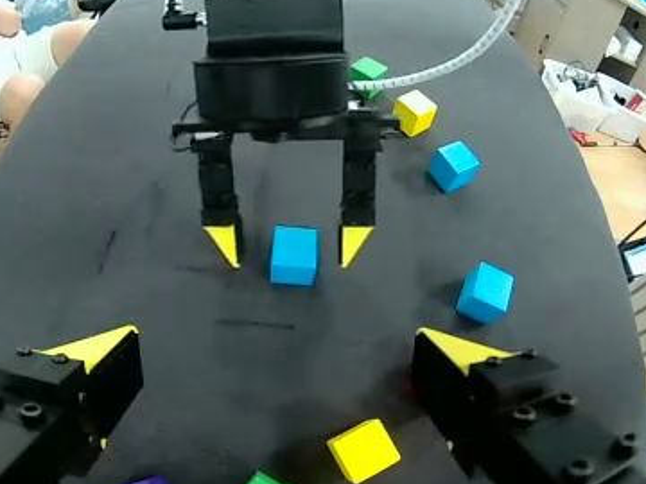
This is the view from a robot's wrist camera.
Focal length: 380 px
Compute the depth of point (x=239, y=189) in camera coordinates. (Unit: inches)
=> 12.2 in or so.
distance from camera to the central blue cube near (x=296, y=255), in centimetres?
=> 25.3 cm from the camera.
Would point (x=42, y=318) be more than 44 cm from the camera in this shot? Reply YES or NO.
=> NO
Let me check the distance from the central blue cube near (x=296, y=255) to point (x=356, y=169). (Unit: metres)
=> About 0.071 m.
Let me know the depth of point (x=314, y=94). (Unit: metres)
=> It's roughly 0.138 m from the lens.
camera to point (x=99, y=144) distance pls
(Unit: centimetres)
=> The depth is 31.7 cm.
